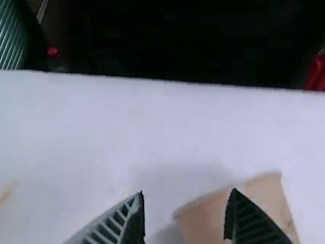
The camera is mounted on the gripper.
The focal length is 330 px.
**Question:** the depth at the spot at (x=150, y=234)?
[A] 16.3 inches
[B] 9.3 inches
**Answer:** B

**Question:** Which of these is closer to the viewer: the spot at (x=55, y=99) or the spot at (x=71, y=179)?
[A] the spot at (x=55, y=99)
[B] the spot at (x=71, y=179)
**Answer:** B

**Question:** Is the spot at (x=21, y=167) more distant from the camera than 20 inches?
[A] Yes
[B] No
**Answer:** B

